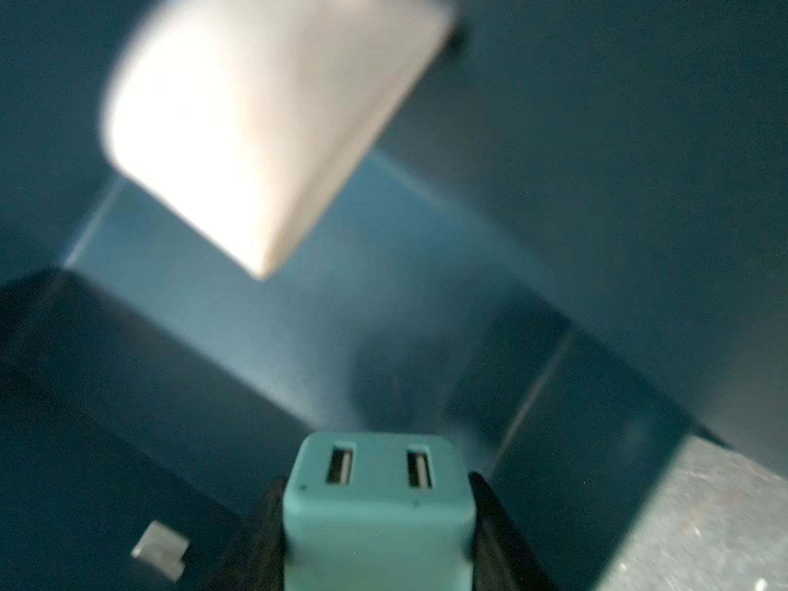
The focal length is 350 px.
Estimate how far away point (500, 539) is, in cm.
7.0
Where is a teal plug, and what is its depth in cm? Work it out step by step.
Location: (380, 510)
Edges: (283, 520), (475, 520)
Size in pixels = 475 − 283 = 192 px
Real size ≈ 3.9 cm
Depth = focal length × real size / size in pixels = 350 × 3.9 / 192 = 7.1 cm
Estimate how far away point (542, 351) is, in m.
0.140
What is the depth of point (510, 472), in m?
0.129
